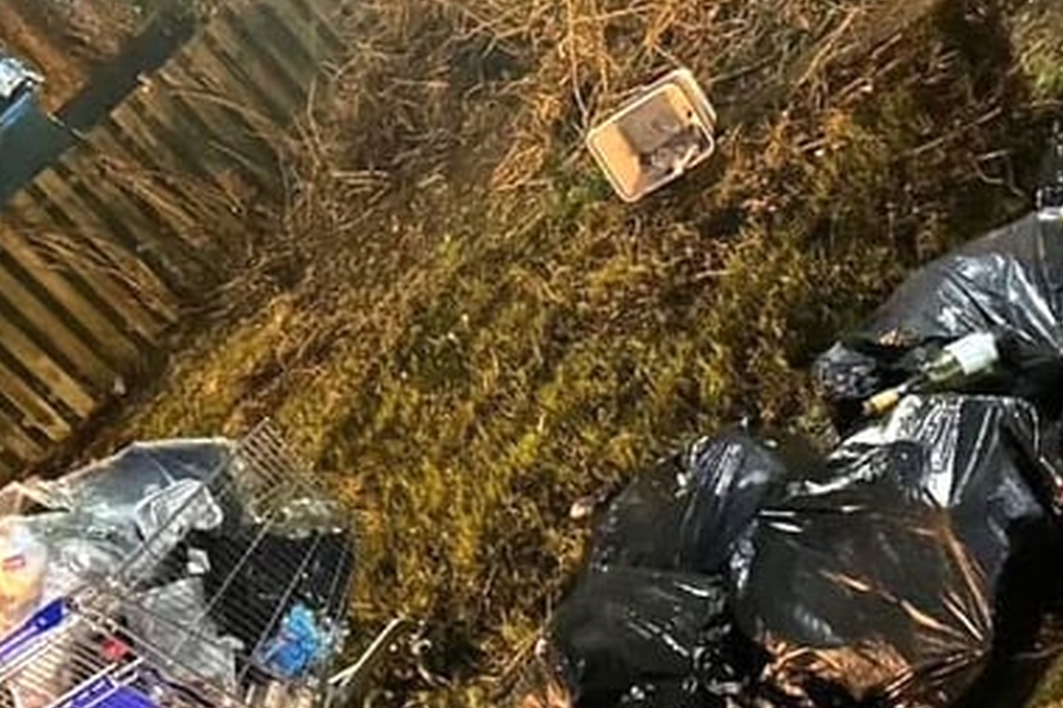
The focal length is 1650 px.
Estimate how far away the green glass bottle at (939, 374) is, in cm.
374.4
